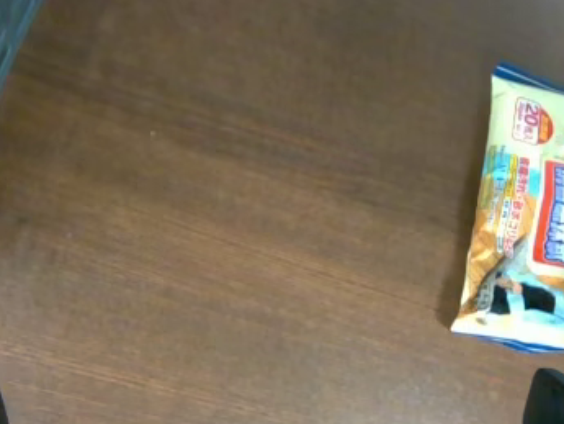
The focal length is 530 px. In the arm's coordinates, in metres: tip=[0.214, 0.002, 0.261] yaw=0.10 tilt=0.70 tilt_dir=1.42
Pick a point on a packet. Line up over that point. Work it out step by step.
Packet: at (541, 305)
Spot straight below the gripper: (182, 349)
Offset right in the image ≈ 0.254 m
Offset up in the image ≈ 0.033 m
Image right, in the arm's axes = (cos(yaw), sin(yaw)) = (cos(0.10), sin(0.10)) = (0.995, 0.100)
Image up, in the arm's axes = (-sin(yaw), cos(yaw)) = (-0.100, 0.995)
Move = offset right * image right + offset up * image up = 0.254 * (0.995, 0.100) + 0.033 * (-0.100, 0.995) = (0.249, 0.058) m
New position = tip + move = (0.214, 0.002) + (0.249, 0.058) = (0.463, 0.060) m
Distance to move = sqrt(0.249^2 + 0.058^2) = 0.256 m
Lined up to begin with (within 0.02 m)? 0.256 >= 0.02, so no
